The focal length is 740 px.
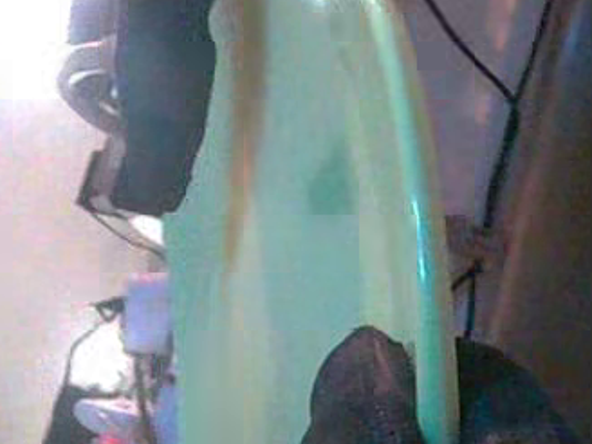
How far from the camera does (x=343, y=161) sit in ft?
0.436

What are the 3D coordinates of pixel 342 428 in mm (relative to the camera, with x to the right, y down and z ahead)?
(5, 21, 70)

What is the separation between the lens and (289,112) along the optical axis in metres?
0.160

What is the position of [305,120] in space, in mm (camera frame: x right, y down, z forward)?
(2, -20, 151)

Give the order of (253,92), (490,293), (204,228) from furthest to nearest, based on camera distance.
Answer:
(490,293) → (204,228) → (253,92)

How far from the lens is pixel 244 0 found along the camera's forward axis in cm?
17.9

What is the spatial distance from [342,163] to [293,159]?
0.093 feet

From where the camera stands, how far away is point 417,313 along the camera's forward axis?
0.247 feet

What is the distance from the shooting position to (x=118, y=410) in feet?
2.017

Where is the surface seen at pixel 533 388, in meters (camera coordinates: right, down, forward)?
(0.025, 0.018, 0.074)

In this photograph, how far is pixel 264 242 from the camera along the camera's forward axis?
0.180 metres

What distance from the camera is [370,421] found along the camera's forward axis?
0.229ft

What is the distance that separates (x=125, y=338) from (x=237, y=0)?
1.499ft

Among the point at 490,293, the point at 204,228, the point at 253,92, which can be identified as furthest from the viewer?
the point at 490,293

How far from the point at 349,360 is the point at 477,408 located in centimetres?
1.7

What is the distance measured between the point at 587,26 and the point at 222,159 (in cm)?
42.5

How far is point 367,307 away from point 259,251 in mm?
64

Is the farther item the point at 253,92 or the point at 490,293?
the point at 490,293

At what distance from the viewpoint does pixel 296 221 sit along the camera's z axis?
6.26 inches

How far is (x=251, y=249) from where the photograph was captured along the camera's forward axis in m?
0.188

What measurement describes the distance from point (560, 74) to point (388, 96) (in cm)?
50.5
